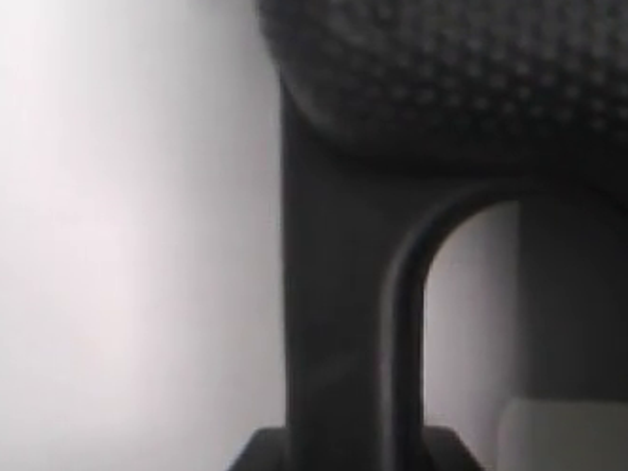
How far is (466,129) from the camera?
0.254 ft

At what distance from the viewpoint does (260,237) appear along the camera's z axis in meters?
0.132

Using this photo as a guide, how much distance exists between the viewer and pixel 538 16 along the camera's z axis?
0.073 meters

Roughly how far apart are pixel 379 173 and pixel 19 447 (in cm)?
7.9

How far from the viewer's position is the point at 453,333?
0.426ft

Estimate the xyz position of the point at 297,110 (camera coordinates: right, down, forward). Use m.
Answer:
(-0.002, -0.012, 0.093)

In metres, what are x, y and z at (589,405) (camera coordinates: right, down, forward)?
(0.037, 0.023, 0.124)

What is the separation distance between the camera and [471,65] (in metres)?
0.074

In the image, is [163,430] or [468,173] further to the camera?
[163,430]

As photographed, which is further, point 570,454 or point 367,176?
point 570,454

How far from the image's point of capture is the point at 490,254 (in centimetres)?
12.8

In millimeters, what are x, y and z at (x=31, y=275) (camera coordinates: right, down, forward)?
(-42, 6, 139)

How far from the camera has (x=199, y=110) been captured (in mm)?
134

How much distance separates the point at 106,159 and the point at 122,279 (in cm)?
1.7

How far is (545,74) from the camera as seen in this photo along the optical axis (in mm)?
73

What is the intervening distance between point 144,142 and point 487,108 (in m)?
0.072

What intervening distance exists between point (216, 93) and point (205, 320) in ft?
0.106

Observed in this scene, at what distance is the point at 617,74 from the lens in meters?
0.072

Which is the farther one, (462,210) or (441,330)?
(441,330)

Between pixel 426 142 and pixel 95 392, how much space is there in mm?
77
